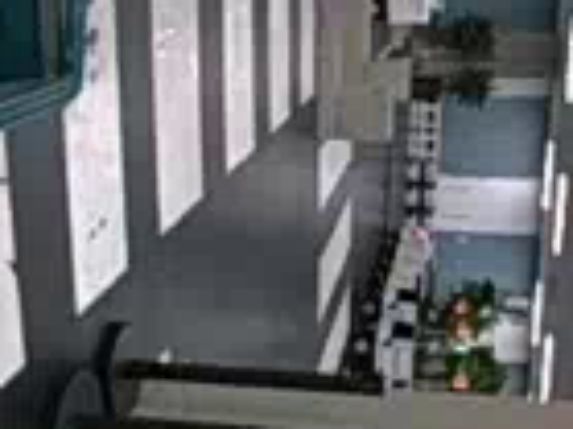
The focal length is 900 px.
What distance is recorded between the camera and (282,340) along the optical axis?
5862 mm

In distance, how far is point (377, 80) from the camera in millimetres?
7483

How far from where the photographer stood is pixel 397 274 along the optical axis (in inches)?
424.05

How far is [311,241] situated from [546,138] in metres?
5.708

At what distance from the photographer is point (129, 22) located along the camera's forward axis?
2.946 metres

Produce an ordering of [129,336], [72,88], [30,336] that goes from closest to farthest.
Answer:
[72,88] → [30,336] → [129,336]

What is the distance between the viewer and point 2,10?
1.455ft

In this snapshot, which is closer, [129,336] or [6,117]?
[6,117]

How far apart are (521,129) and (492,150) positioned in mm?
453

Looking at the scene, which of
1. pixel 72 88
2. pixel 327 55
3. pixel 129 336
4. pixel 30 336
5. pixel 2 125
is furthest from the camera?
pixel 327 55

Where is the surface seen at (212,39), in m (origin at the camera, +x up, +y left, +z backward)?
(0.761, 0.315, -3.872)

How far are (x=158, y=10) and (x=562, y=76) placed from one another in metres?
8.872

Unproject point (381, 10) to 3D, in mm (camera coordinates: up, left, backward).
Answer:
(2067, -966, -8950)

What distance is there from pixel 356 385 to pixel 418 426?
29.1 cm

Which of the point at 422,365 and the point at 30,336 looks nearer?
the point at 30,336

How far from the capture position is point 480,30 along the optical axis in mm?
11316

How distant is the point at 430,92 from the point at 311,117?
18.349 ft

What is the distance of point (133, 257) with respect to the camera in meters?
3.114

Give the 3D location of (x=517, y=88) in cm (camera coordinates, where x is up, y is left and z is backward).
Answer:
(162.1, -297.4, -1132.4)

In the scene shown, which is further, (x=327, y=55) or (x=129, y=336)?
(x=327, y=55)

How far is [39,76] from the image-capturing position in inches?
17.68

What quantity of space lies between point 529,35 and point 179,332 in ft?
28.582

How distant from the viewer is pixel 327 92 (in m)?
6.786
